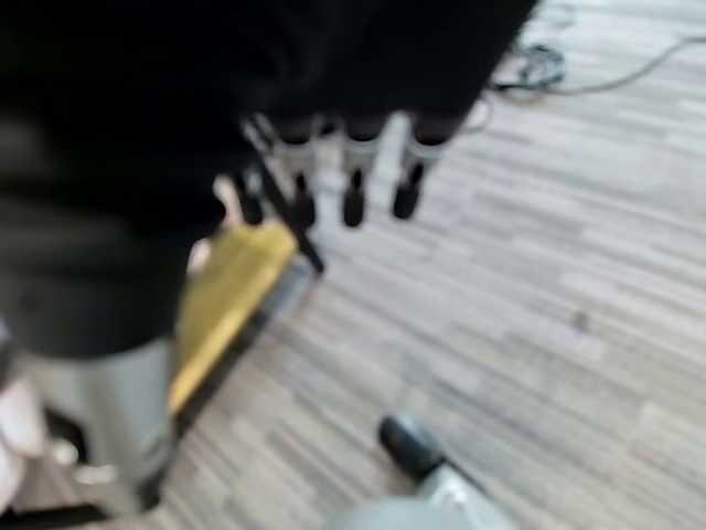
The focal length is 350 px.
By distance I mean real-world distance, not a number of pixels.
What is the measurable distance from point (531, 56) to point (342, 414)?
0.878m

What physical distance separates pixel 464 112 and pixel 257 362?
24.11 inches

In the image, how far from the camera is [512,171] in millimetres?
671

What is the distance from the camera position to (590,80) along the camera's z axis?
723 millimetres

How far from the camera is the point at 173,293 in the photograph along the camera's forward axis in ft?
0.205

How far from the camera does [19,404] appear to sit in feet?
1.224

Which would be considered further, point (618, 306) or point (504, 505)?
point (618, 306)

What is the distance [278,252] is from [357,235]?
174 mm

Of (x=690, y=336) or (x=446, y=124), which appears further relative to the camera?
(x=690, y=336)

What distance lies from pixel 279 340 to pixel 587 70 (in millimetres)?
852

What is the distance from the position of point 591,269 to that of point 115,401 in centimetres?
66.0

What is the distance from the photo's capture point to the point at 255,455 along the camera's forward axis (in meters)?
0.556

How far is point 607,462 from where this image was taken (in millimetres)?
443

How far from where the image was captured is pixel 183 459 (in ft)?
1.907

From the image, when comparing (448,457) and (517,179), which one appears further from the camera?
(517,179)

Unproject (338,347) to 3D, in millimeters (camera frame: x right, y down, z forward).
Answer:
(0, 113, 600)

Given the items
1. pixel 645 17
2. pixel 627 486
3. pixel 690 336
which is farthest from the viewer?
pixel 645 17

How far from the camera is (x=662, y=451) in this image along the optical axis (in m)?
0.432

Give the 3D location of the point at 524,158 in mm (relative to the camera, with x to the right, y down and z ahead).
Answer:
(362, -240, 677)

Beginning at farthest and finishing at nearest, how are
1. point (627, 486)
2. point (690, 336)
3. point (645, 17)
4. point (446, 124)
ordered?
point (645, 17), point (690, 336), point (627, 486), point (446, 124)

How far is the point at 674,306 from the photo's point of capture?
50.0 centimetres

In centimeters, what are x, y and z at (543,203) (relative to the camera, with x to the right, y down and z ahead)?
(36.7, -14.0, 62.4)

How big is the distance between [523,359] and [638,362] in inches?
5.67
